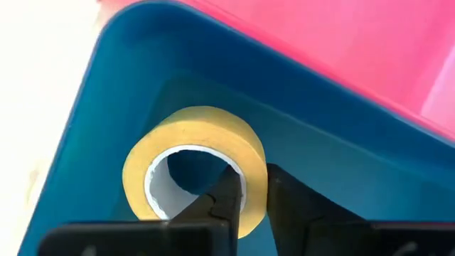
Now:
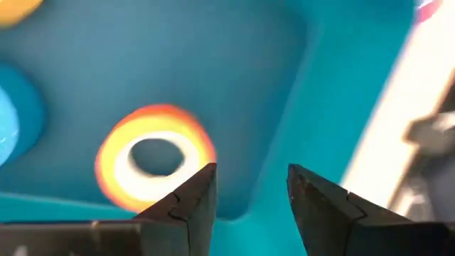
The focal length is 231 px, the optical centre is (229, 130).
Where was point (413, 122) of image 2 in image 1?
out of view
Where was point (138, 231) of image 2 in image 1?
on the gripper
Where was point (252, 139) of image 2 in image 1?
out of view
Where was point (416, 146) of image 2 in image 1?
out of view
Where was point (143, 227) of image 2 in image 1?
on the gripper
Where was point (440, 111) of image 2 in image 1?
out of view
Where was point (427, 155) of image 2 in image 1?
out of view
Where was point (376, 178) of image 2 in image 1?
out of view
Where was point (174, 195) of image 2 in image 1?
on the gripper
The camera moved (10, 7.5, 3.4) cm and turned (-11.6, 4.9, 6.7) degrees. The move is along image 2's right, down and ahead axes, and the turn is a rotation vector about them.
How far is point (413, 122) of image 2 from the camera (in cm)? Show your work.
Same point in image 1: out of view, so can't triangulate
Estimated depth ≈ 20.9 cm
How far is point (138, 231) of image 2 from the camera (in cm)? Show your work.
Same point in image 1: it moves with the camera, so can't triangulate
Estimated depth ≈ 3.5 cm
